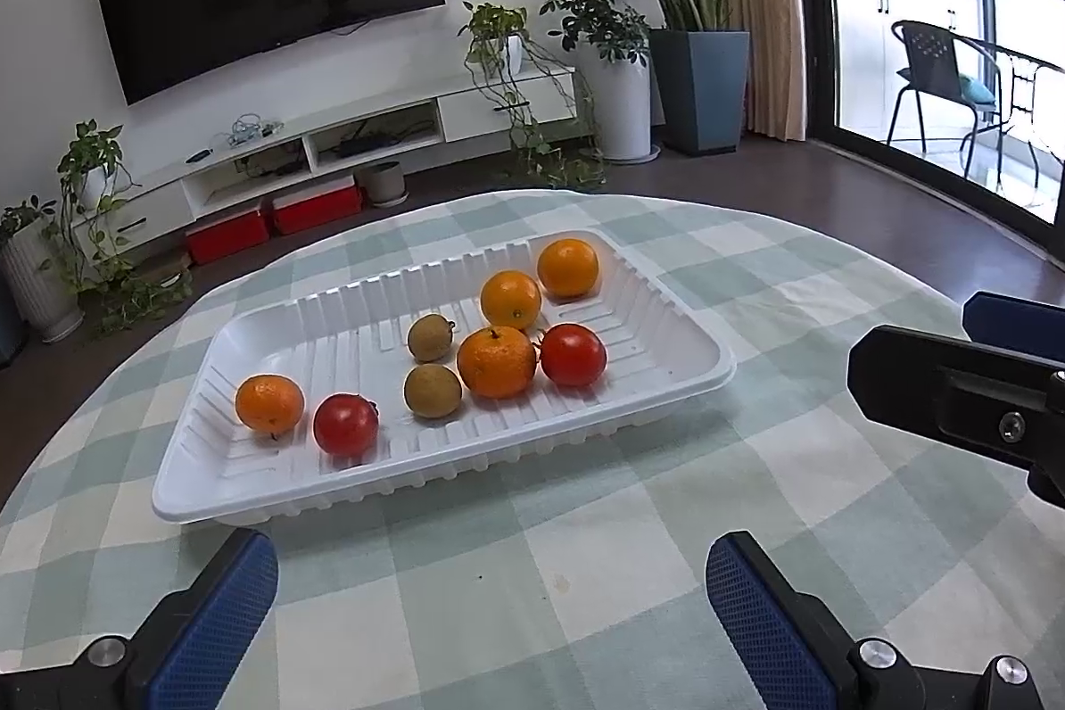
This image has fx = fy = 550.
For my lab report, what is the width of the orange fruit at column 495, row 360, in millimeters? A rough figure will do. 38
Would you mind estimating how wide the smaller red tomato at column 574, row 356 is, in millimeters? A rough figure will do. 31
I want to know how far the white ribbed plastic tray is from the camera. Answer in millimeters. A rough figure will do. 348
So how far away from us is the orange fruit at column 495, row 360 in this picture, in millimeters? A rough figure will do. 255
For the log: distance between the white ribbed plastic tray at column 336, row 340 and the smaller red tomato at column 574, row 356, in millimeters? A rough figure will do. 168
